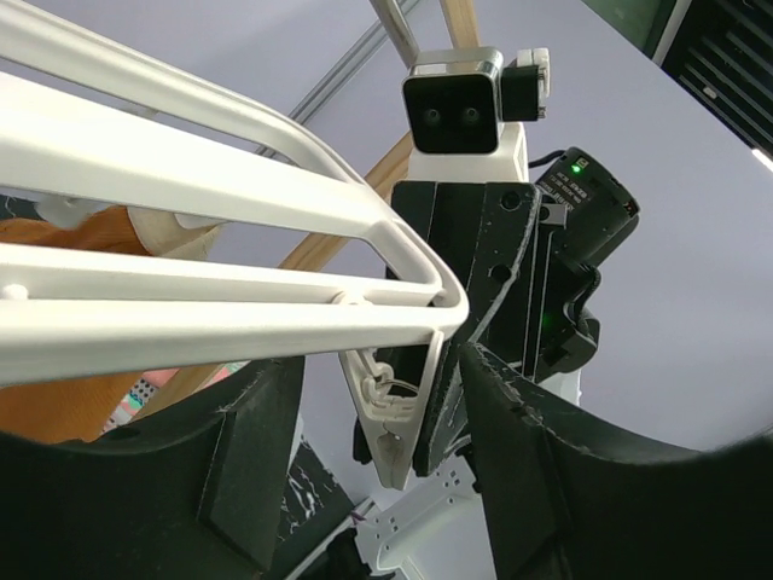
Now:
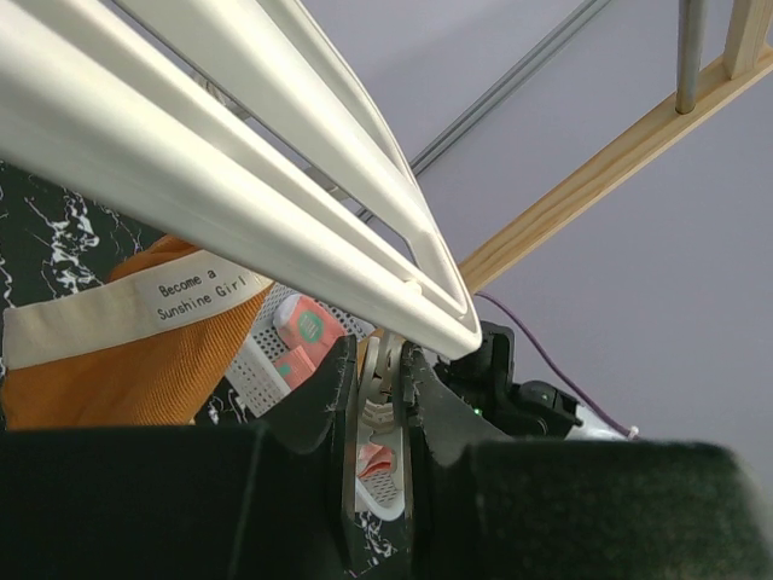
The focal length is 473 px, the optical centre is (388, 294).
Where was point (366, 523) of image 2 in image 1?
hidden
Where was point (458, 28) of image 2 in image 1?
[274, 26]
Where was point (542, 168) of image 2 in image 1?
[374, 161]
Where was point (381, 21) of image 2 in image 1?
[189, 17]
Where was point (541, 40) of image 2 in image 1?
[360, 38]
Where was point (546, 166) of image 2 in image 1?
[377, 158]
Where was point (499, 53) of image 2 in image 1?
[320, 51]
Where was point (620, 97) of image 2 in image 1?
hidden
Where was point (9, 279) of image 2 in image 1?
out of view
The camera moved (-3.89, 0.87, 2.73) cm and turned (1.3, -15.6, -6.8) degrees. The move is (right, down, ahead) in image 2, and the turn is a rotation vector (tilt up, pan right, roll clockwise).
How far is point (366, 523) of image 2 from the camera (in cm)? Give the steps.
Match in image 1: hidden, so can't triangulate
Depth ~ 66.4 cm
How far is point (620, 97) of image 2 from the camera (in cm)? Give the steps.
Match in image 1: hidden, so can't triangulate
Depth ~ 87.1 cm
